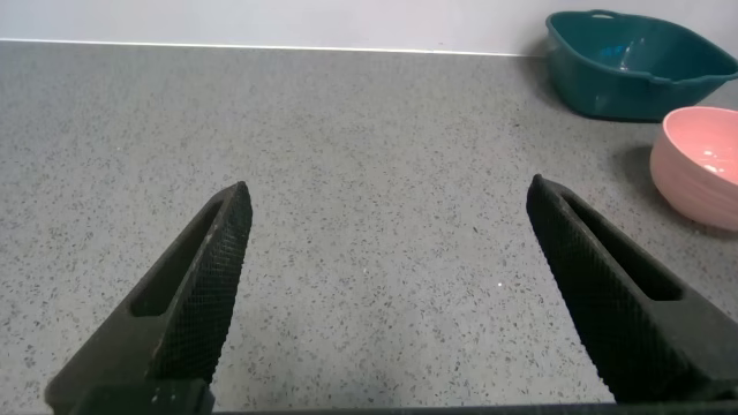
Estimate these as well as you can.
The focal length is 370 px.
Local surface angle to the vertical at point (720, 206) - 23°
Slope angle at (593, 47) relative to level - 68°
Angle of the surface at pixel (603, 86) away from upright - 23°
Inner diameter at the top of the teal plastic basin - 21 centimeters
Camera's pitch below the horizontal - 46°
